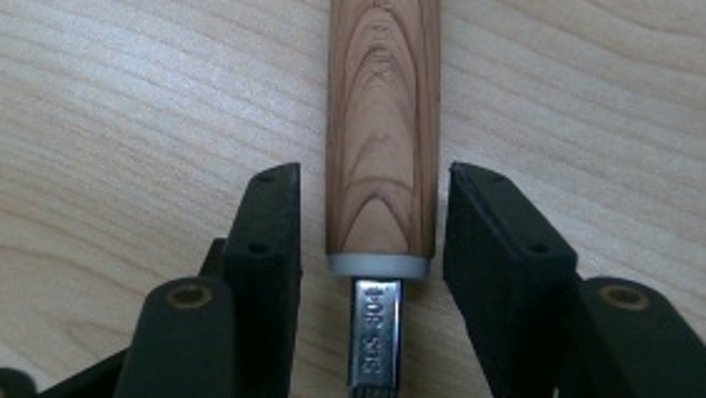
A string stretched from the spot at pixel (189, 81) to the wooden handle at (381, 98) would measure 4.8 cm.
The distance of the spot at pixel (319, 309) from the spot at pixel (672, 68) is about 9.8 cm.
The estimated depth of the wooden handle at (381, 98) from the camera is 10.6 cm.
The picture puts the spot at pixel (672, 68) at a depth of 12.7 cm.
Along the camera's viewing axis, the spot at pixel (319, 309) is 11.9 cm out.
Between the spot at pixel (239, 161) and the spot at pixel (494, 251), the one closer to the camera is the spot at pixel (494, 251).
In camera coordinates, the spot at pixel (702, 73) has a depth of 12.7 cm.
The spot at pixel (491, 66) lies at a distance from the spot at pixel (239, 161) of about 6.2 cm.
